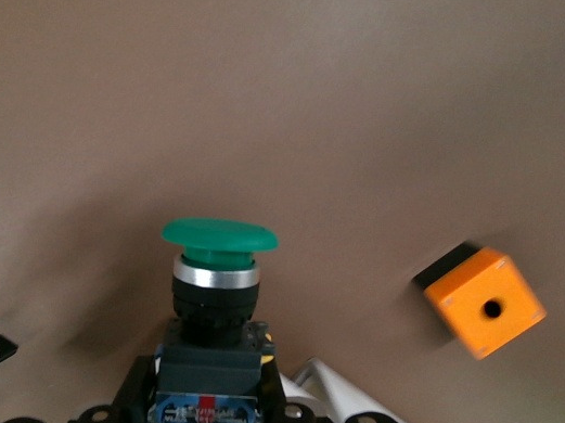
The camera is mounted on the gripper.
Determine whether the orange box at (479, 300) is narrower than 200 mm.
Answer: Yes
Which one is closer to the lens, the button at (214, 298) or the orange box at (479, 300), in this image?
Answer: The button
